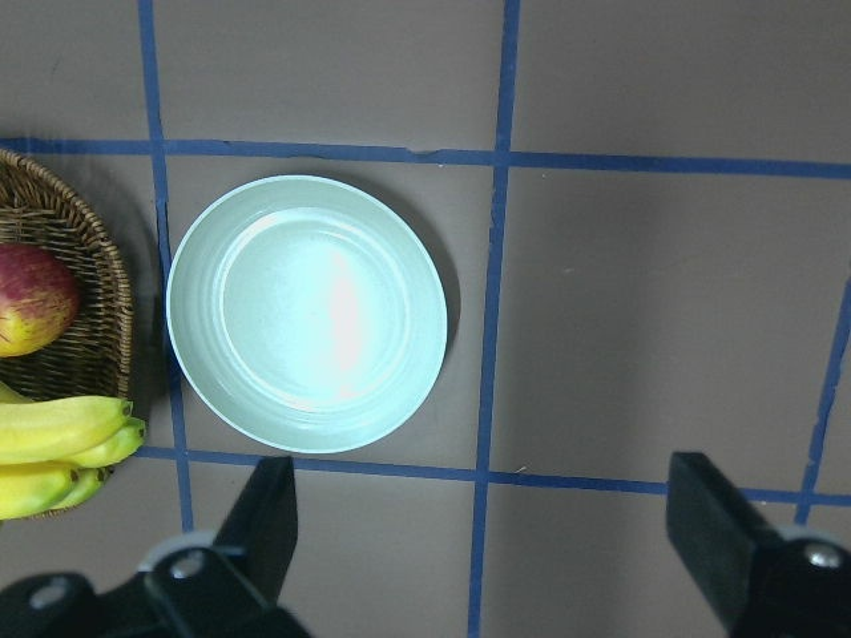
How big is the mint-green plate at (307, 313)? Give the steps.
Physical size ~ 19.5 cm
Edges: (166, 315), (447, 315)
Size in pixels = 447 - 166 = 281 px
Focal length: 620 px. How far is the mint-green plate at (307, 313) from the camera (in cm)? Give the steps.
Depth = focal length * physical size / size in pixels = 620 * 19.5 / 281 = 43.0 cm
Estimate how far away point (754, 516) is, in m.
0.11
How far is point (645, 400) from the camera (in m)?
0.45
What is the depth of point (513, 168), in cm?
41.1
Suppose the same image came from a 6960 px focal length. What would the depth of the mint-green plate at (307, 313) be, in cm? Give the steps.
Depth = focal length * physical size / size in pixels = 6960 * 19.5 / 281 = 483.0 cm
